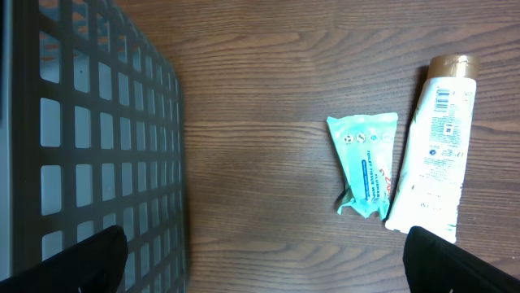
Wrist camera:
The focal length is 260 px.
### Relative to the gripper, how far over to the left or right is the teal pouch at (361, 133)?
right by 12.1 centimetres

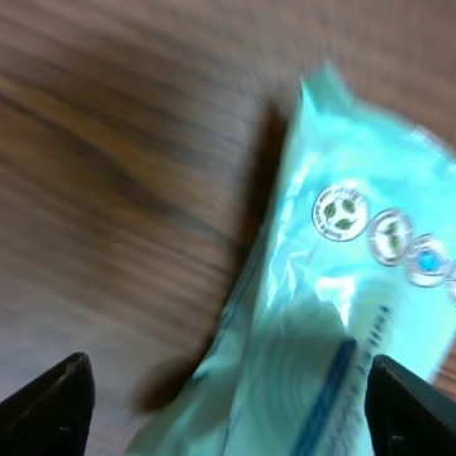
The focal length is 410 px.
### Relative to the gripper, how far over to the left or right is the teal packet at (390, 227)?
right by 4.2 centimetres

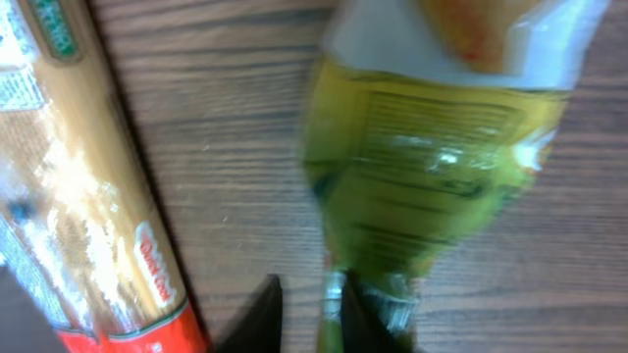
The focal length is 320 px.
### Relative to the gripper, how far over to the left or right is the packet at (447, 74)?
right by 4.0 centimetres

